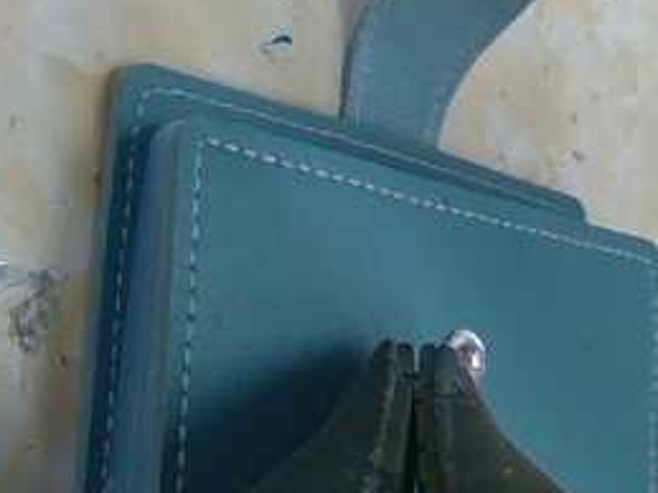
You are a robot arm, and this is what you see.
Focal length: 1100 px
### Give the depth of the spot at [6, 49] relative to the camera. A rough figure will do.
It's roughly 14 cm from the lens.

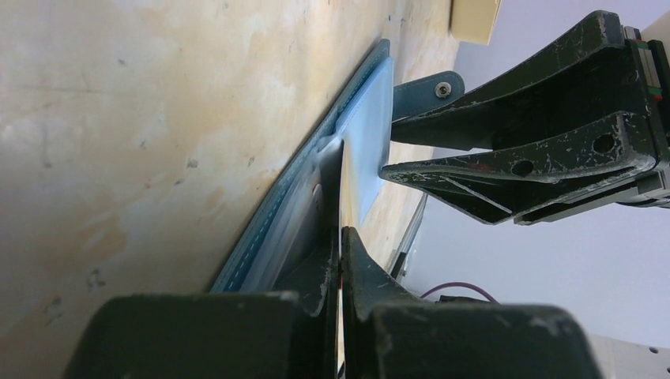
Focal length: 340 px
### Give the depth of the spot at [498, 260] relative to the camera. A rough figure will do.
It's roughly 73 cm from the lens.

